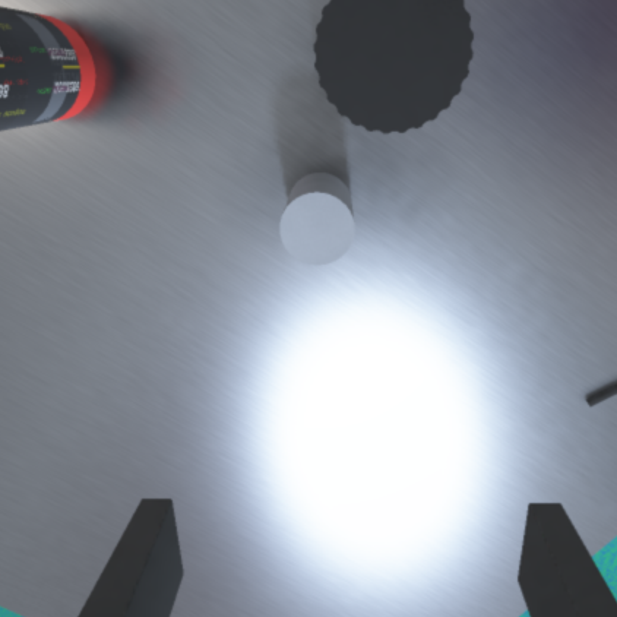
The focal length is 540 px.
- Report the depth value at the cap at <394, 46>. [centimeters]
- 20.3 centimetres
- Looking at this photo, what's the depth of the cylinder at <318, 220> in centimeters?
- 21.5 centimetres
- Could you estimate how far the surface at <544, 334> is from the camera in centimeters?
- 27.9 centimetres
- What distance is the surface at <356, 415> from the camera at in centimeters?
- 30.5 centimetres
